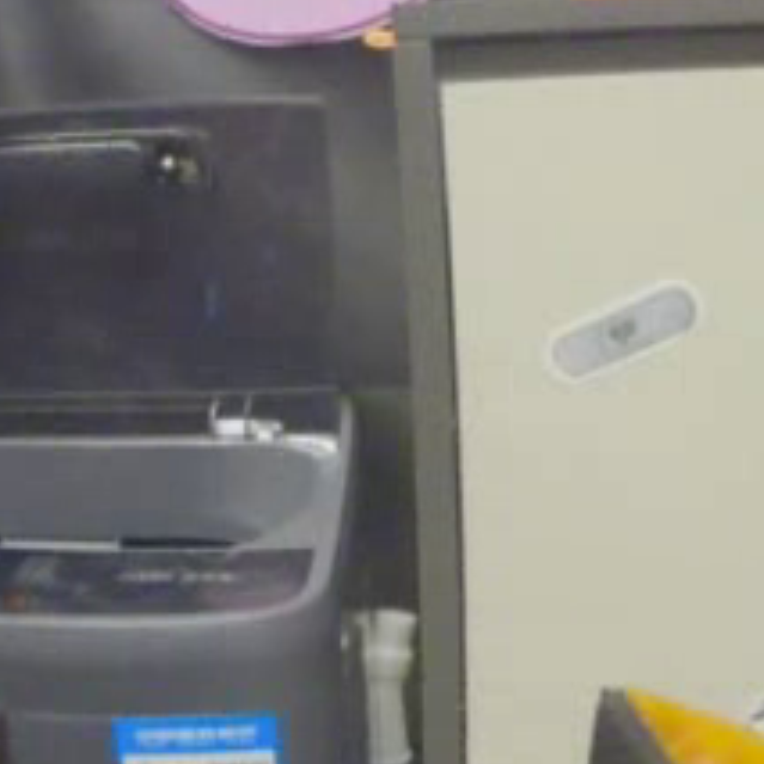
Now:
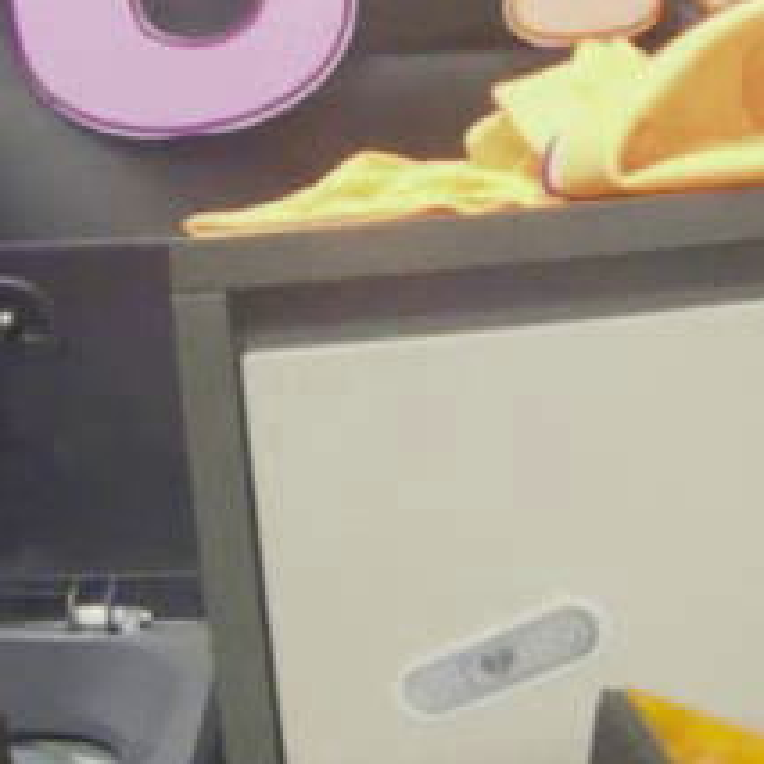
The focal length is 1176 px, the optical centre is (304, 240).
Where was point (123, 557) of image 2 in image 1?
[261, 376]
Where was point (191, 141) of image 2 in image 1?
[307, 48]
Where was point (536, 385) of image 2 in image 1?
[653, 121]
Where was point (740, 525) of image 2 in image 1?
out of view
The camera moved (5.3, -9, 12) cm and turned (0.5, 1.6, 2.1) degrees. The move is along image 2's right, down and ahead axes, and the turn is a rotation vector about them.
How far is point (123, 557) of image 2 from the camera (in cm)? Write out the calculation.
Same point in image 1: (261, 376)
Lens distortion: too large to triangulate
Estimated depth ≈ 60.8 cm
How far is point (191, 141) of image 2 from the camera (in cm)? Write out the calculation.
Same point in image 1: (307, 48)
Lens distortion: too large to triangulate
Estimated depth ≈ 85.2 cm
